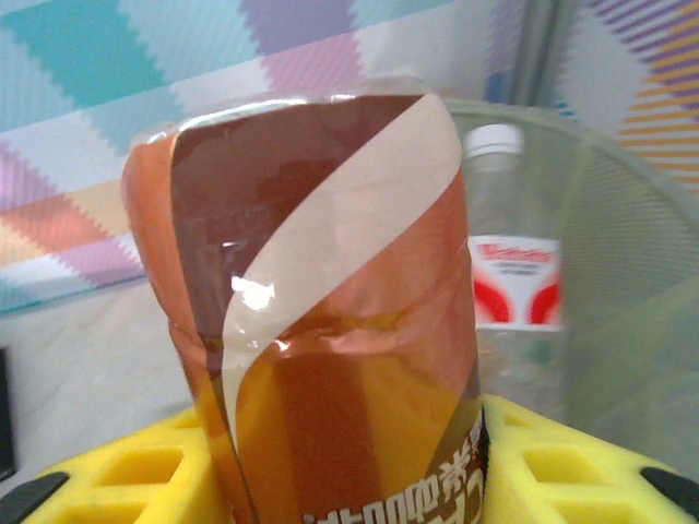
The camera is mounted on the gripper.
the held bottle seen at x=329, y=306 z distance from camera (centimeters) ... 5.6
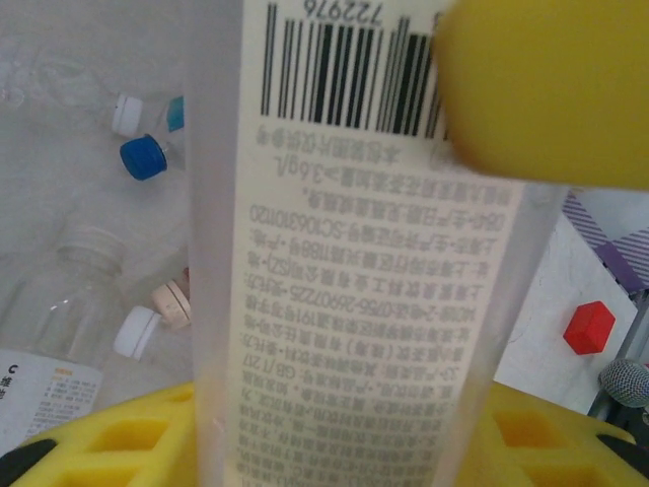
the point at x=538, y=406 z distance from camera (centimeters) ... 7.0
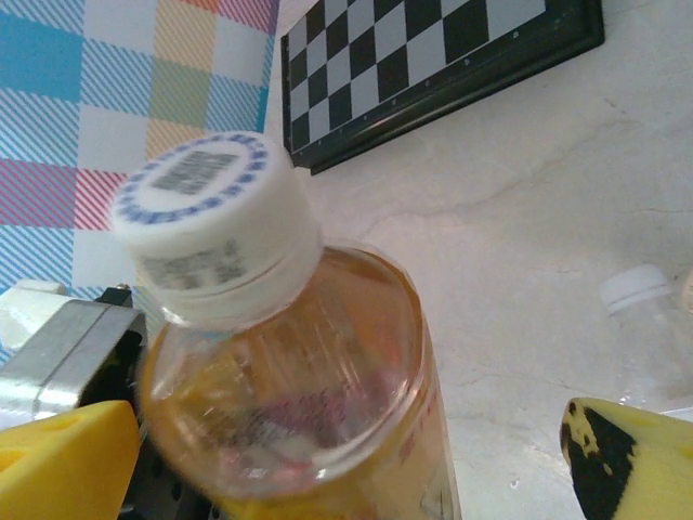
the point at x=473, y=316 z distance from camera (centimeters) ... 35.8
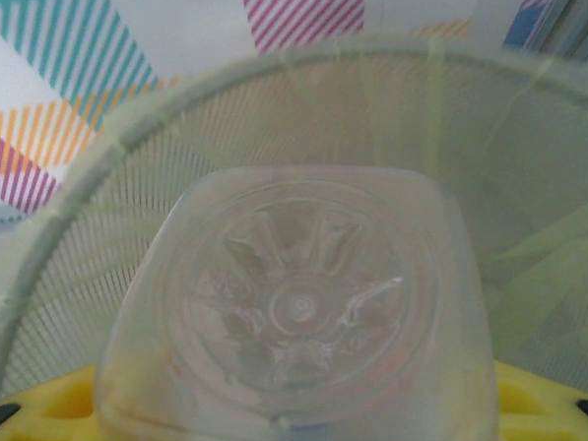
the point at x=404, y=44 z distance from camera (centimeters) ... 15.9
